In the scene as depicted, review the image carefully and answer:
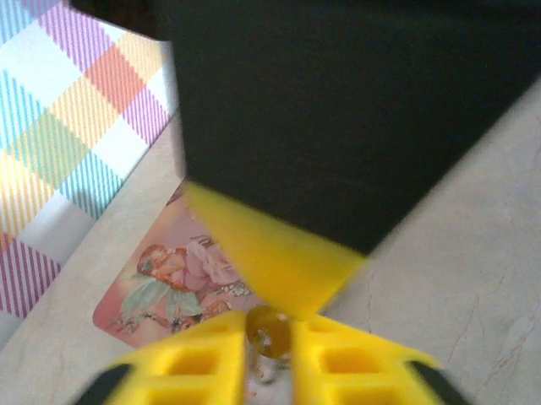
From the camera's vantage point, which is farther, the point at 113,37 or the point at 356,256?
the point at 113,37

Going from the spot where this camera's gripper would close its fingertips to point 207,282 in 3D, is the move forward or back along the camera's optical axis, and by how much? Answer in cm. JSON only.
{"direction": "forward", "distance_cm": 17.8}

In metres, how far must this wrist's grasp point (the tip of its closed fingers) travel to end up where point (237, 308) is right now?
0.159

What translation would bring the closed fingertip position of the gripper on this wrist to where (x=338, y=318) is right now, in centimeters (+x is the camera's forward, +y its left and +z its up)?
(20.4, -6.5, -6.8)

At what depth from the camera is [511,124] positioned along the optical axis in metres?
0.350

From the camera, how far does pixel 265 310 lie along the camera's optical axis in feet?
0.280

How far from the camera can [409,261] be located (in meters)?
0.304

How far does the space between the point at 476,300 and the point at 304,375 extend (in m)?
0.261

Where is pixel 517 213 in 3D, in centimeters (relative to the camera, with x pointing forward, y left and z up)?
(29.1, -22.3, -0.9)

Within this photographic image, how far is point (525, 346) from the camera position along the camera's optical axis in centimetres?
23.3

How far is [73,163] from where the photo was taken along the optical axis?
53.1cm

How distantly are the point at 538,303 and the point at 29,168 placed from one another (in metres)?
0.608

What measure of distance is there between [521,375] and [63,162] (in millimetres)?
600

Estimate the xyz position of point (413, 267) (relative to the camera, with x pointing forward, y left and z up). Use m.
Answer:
(0.299, -0.134, -0.058)

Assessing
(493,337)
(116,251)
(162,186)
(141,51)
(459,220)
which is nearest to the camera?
(493,337)

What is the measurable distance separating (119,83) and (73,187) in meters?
0.207

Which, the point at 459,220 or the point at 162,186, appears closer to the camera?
the point at 459,220

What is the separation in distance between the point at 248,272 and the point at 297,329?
22 mm

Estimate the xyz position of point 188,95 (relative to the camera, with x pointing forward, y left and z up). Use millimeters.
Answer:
(53, 12, 17)

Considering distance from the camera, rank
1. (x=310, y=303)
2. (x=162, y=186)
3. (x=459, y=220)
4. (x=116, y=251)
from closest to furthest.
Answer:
(x=310, y=303), (x=459, y=220), (x=116, y=251), (x=162, y=186)

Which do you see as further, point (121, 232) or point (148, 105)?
point (148, 105)

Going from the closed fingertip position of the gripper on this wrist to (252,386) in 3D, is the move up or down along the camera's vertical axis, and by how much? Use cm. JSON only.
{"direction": "down", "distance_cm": 12.4}

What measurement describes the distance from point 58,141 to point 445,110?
590 millimetres

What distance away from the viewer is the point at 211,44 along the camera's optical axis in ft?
0.159

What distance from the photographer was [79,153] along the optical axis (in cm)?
53.7

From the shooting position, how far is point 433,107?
37 millimetres

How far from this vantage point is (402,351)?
68 millimetres
